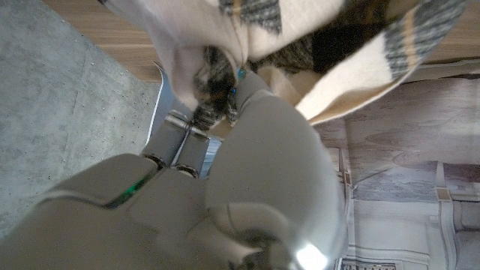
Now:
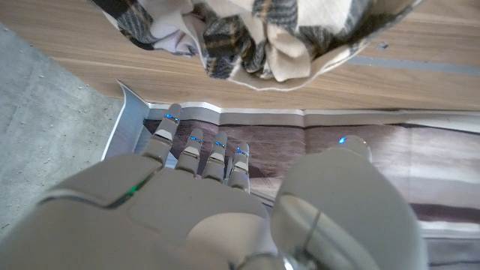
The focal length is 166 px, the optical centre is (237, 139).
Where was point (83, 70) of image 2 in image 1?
[124, 55]
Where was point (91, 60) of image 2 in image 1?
[131, 43]
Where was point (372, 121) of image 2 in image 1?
[424, 76]
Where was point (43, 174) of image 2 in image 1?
[102, 151]
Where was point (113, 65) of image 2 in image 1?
[150, 45]
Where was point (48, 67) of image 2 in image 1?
[96, 55]
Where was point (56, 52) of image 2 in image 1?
[102, 39]
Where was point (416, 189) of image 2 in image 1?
out of view
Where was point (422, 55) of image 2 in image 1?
out of view
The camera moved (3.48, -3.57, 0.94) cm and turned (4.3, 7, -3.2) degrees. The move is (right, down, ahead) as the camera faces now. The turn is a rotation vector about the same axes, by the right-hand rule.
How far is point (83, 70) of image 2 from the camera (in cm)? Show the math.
Same point in image 1: (124, 55)
Lens distortion: small, but non-square pixels can throw off triangulation
Estimated depth ≈ 40.1 cm
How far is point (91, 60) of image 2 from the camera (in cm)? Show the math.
Same point in image 1: (131, 43)
Lens distortion: small, but non-square pixels can throw off triangulation
Estimated depth ≈ 36.0 cm
